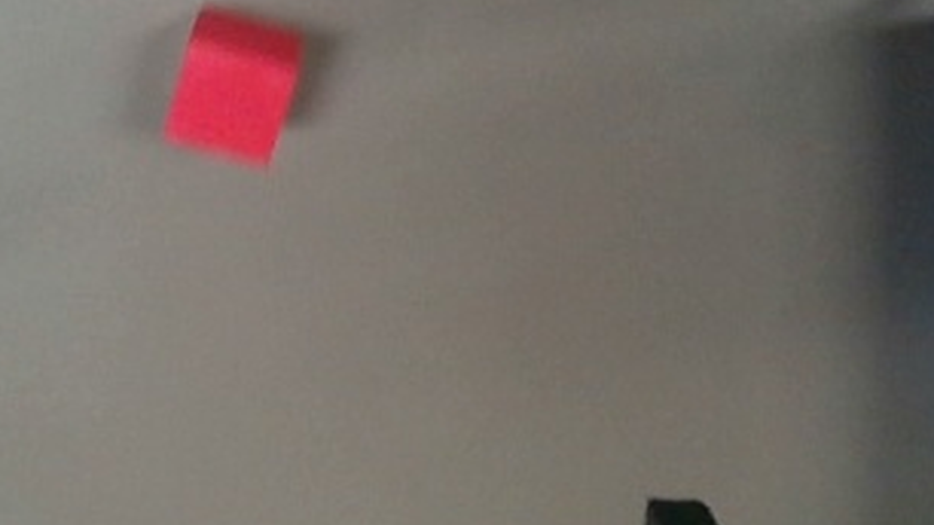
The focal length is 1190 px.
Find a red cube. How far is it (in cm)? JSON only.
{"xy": [242, 62], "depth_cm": 35.6}
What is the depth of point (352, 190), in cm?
39.6
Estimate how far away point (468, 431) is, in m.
0.43
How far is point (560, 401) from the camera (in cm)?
42.9
